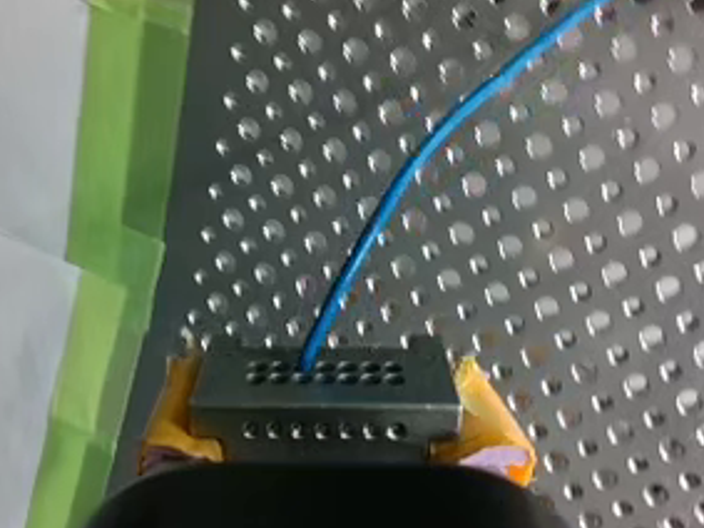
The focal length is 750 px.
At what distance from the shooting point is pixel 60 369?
14.69 inches

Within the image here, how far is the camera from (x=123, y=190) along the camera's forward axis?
1.137 feet

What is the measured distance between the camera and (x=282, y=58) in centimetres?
31.6

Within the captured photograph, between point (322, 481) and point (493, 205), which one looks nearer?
point (322, 481)

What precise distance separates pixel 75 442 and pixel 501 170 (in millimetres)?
251

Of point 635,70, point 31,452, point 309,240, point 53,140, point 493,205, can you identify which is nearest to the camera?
point 635,70

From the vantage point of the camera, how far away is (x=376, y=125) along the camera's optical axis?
0.311 m

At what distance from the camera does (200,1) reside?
32.1cm

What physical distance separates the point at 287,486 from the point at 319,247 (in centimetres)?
24.9

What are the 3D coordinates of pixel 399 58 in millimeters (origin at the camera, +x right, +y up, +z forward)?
(19, 82, 304)

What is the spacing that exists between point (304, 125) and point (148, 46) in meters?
0.081

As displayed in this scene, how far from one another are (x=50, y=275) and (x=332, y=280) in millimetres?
146

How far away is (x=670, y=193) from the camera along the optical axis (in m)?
0.288

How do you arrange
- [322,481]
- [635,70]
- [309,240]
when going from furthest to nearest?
[309,240], [635,70], [322,481]

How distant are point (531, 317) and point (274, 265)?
112mm

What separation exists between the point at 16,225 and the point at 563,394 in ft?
0.883

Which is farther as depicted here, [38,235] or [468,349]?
[38,235]

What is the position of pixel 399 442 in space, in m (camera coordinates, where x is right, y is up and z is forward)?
(0.007, -0.027, 0.115)

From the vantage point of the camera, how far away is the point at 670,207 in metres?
0.289

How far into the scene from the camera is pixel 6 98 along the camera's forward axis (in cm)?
35.5

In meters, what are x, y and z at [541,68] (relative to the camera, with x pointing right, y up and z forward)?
(0.072, 0.074, 0.291)

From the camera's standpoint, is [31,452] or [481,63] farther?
[31,452]

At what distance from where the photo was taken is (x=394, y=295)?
1.055 ft
